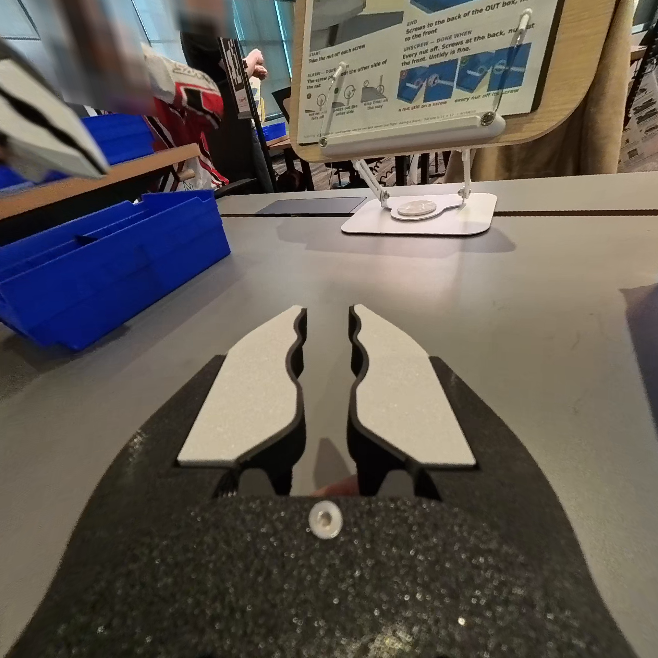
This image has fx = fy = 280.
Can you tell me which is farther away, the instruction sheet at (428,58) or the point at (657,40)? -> point at (657,40)
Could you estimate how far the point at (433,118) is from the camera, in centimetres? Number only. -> 31.0
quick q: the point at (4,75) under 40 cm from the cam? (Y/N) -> Y
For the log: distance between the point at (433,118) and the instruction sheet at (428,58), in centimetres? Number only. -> 6.0
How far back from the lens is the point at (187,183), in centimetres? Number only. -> 106.5
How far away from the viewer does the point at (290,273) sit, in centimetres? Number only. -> 39.1
